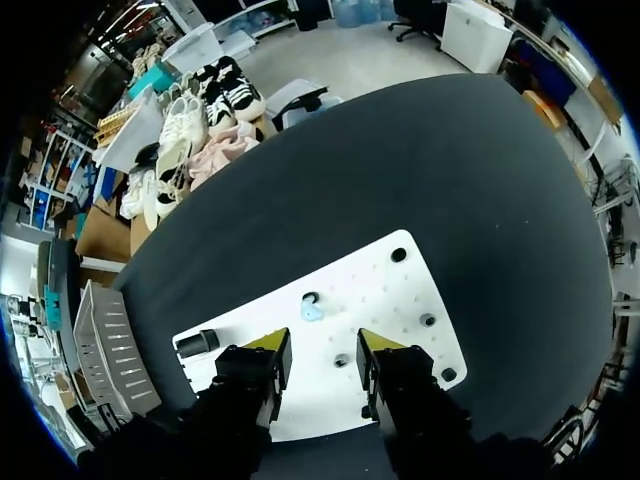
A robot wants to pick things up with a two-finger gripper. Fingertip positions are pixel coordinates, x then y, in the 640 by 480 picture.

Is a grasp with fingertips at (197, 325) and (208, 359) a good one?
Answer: Yes

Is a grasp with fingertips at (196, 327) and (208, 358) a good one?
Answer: Yes

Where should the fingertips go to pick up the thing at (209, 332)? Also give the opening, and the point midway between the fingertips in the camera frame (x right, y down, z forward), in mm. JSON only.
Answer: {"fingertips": [[195, 324], [210, 361]], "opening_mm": 43, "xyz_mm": [-130, 98, 184]}

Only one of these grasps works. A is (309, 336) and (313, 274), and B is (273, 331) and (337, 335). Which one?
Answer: A

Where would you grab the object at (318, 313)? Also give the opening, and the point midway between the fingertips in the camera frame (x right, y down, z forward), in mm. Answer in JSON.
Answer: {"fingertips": [[291, 306], [334, 305]], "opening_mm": 37, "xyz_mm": [-10, 46, 172]}

